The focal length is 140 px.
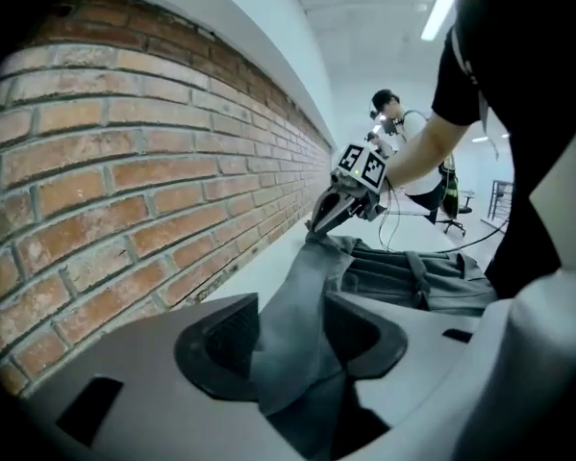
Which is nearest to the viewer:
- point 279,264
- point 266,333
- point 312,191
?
point 266,333

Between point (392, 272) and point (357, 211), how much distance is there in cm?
14.8

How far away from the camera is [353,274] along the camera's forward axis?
27.0 centimetres

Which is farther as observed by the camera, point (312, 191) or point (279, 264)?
point (312, 191)

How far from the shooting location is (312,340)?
0.547ft

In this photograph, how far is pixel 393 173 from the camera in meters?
0.25

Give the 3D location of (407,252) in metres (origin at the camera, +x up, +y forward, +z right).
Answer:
(-0.054, 0.280, 0.276)

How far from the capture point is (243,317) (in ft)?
0.25

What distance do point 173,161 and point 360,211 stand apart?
1.306 ft

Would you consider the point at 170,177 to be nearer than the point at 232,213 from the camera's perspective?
Yes

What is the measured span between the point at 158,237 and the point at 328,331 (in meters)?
0.30

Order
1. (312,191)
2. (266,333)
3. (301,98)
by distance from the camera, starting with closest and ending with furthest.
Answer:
(266,333) → (301,98) → (312,191)

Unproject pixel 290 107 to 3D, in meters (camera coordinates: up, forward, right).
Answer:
(0.746, 0.713, 0.017)

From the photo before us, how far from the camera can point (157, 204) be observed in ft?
0.69

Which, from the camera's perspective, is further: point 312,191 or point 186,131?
point 312,191

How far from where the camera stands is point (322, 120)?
1.00 metres

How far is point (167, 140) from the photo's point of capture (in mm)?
205

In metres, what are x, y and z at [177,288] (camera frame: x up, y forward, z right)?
(-0.122, 0.250, -0.229)

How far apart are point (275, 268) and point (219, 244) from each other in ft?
0.52

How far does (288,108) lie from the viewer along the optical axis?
68.2 centimetres

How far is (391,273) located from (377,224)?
35.1 cm

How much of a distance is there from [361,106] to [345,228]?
2961mm

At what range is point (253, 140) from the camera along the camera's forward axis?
0.45 m
